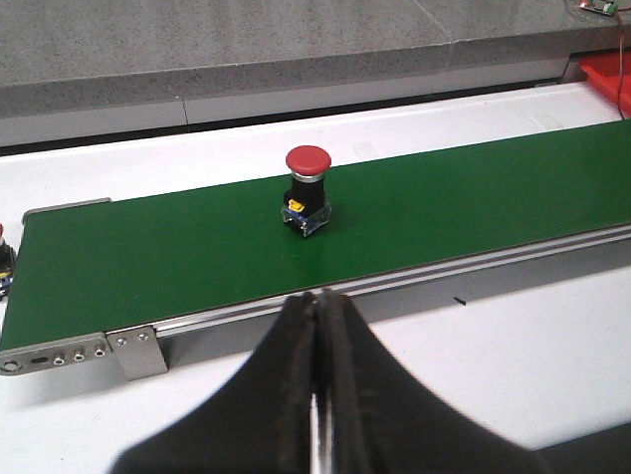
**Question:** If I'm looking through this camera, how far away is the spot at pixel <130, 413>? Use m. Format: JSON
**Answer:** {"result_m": 0.401}

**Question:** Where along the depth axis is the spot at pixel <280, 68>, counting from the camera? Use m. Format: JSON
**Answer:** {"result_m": 0.623}

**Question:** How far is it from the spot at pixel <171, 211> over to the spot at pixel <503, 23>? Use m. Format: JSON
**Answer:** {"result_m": 0.550}

